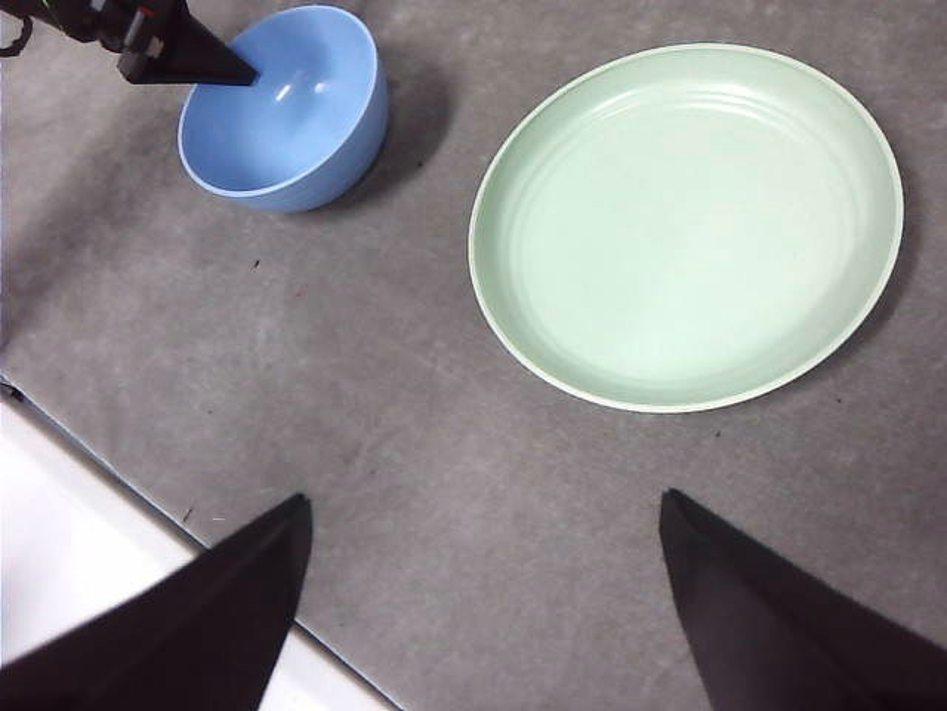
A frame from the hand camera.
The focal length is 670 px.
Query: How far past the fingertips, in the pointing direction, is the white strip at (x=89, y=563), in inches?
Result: 8.3
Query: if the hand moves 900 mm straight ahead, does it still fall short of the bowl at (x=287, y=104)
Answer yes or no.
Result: no
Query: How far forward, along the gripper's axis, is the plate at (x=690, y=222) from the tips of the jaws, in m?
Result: 0.237
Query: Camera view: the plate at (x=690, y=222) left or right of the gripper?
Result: right
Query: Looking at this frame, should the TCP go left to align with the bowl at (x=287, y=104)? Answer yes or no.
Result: yes
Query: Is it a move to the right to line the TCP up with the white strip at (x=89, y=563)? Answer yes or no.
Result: no
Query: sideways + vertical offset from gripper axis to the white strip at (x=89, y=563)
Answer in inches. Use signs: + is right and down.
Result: (-8.9, 7.0)
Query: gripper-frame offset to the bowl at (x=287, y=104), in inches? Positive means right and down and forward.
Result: (-5.3, -2.6, 15.1)
